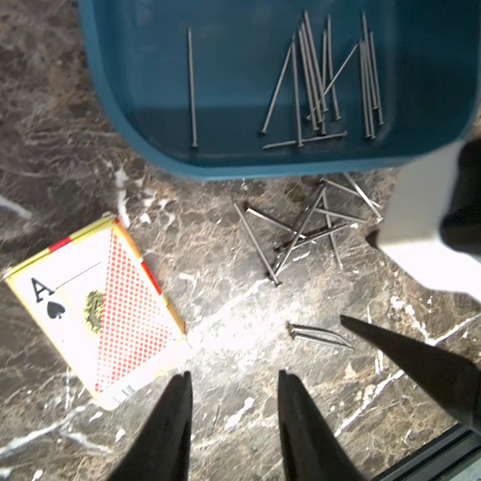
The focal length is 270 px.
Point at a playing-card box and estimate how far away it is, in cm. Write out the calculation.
Pixel: (92, 296)
Opposite edges: (56, 243), (153, 378)
Size in the image = √((153 - 56)² + (378 - 243)²) = 166 px
Physical size ≈ 10.1 cm
Depth = focal length · physical size / size in the image = 270 · 10.1 / 166 = 16.4 cm
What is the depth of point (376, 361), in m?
0.270
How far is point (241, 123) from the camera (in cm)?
19.9
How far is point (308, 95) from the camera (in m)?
0.208
